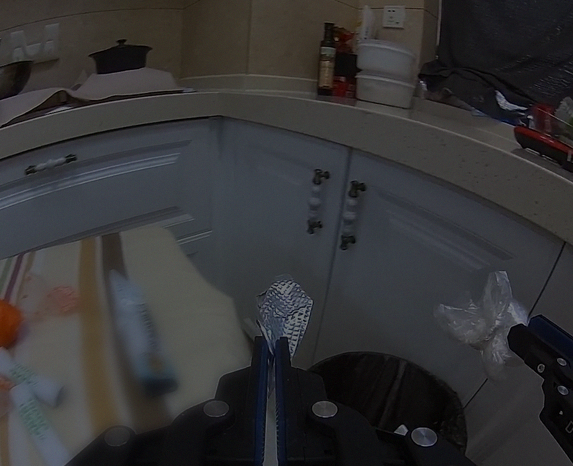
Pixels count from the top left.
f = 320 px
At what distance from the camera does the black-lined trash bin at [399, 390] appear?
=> Its depth is about 44.2 cm.
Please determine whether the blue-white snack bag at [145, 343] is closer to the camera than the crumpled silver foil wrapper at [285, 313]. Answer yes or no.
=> no
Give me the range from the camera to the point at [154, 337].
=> 22.0 cm or so.
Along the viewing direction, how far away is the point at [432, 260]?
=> That's 41.3 cm.
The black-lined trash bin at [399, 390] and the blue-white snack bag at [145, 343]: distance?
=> About 40.8 cm, straight-line.
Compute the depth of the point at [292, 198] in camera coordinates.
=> It's about 61.8 cm away.
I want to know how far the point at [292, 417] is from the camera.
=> I'd estimate 7.4 cm.
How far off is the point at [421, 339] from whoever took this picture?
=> Around 44.9 cm.
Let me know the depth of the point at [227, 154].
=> About 76.6 cm from the camera.
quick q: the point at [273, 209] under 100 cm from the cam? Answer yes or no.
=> yes
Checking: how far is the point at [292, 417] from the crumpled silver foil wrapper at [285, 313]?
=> Somewhere around 7.9 cm.
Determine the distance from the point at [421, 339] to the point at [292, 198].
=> Estimated: 35.1 cm.
